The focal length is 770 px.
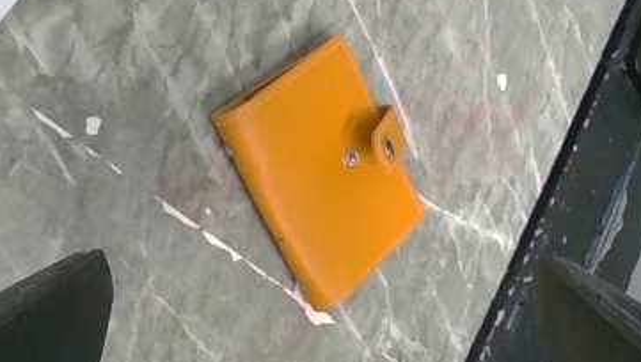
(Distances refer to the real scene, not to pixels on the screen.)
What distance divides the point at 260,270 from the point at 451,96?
0.487 ft

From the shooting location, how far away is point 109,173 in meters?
0.30

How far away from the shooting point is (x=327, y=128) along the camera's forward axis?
34.3 centimetres

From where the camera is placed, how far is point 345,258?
0.35 meters

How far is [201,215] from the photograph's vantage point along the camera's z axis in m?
0.33

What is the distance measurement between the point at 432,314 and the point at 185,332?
15.1 cm

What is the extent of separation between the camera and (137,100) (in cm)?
30.4

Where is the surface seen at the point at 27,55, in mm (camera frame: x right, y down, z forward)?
(-104, -45, 277)

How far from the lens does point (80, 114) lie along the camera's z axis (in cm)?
29.0

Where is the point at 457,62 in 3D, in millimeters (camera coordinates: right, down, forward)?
(75, -64, 417)

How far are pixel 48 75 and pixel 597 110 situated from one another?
14.19 inches

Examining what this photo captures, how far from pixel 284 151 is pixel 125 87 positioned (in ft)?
0.23

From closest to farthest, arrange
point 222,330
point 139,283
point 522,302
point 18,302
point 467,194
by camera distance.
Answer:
point 18,302
point 139,283
point 222,330
point 467,194
point 522,302

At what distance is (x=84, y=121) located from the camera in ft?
0.95

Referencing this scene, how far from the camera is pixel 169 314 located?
0.32 m

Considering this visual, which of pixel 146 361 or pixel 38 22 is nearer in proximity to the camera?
pixel 38 22

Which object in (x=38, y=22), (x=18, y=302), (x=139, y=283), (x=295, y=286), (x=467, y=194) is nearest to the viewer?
(x=18, y=302)

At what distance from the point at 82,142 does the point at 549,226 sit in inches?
11.96

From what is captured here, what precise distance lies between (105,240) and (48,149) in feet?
0.14

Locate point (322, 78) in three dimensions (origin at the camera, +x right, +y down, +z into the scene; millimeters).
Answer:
(1, -45, 339)

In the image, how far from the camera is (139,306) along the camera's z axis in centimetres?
31.1

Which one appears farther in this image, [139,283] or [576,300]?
[139,283]
